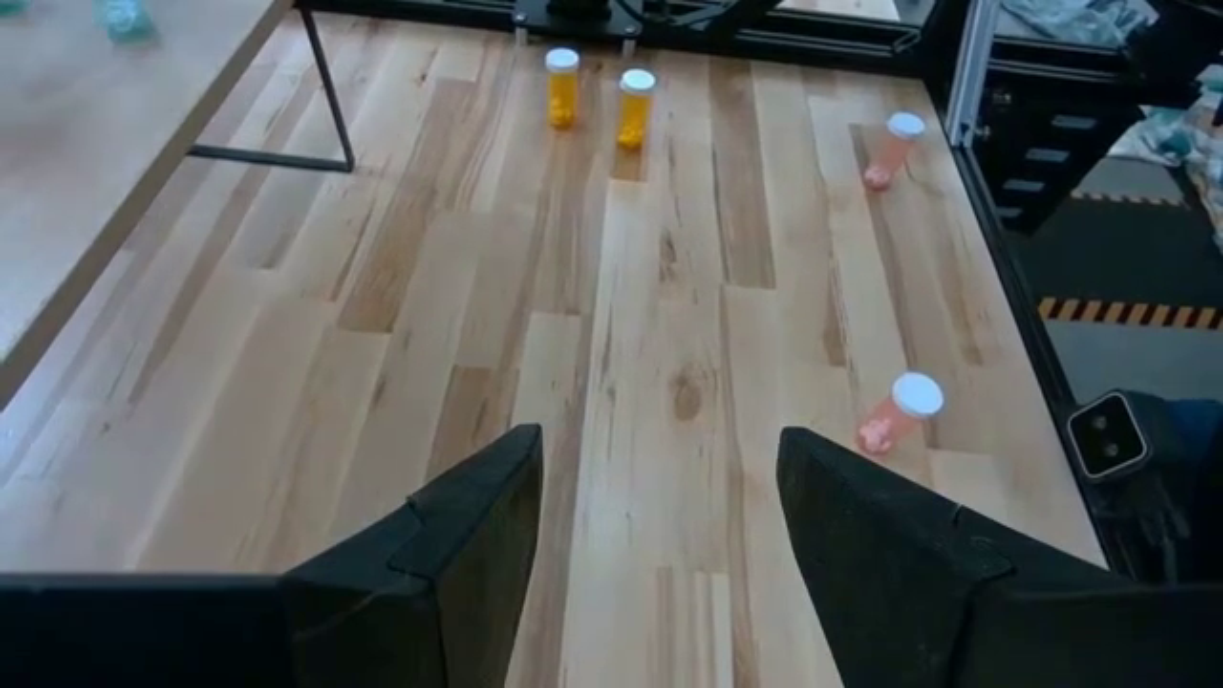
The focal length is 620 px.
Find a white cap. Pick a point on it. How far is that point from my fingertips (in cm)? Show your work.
Where the fingertips would meet: at (672, 457), depth ≈ 11.0 cm
White cap: at (914, 388), depth ≈ 35.1 cm
Ahead = object depth - fingertip depth = 35.1 - 11.0 = 24.1 cm
Right of the fingertips ≈ 16.0 cm
Down from the fingertips ≈ 0.3 cm
Straight-line distance = sqrt(ahead^2 + right^2 + down^2) = sqrt(24.1^2 + 16.0^2 + 0.3^2) = 28.9 cm
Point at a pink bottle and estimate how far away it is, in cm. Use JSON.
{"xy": [906, 127], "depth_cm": 49.4}
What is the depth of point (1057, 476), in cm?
39.6
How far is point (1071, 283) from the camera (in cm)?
168.1
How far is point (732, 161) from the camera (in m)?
0.541
